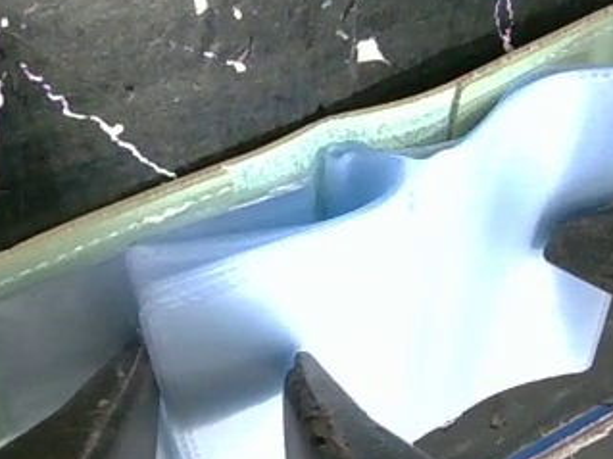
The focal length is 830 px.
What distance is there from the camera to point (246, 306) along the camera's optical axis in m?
0.138

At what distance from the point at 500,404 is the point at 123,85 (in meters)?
0.175

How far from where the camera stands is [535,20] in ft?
0.528

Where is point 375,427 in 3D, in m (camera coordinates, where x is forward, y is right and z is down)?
(0.104, 0.008, 0.025)

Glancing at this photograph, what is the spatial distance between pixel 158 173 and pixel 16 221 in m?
0.023

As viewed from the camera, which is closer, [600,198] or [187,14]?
[187,14]

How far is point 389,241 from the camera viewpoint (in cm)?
15.0

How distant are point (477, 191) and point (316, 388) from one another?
2.51 inches

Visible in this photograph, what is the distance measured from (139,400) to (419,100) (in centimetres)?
7.2

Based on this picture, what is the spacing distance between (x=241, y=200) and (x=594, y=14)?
8.0 cm

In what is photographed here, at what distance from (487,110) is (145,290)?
7.3 cm

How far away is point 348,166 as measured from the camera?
0.145 metres

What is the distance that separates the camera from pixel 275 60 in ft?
0.433

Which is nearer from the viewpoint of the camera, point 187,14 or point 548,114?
point 187,14

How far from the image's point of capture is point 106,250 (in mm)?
130

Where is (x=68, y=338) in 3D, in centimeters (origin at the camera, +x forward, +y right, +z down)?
(13.6, -4.0, 1.8)

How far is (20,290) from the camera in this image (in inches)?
4.93

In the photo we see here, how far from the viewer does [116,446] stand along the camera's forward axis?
0.094m

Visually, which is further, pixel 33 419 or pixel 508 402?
pixel 508 402

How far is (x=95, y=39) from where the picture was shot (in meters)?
0.112

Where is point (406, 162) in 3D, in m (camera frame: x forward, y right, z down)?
(0.143, 0.016, -0.011)

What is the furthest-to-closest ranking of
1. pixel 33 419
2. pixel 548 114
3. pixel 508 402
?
pixel 508 402 > pixel 548 114 > pixel 33 419

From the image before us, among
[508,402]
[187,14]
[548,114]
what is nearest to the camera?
[187,14]
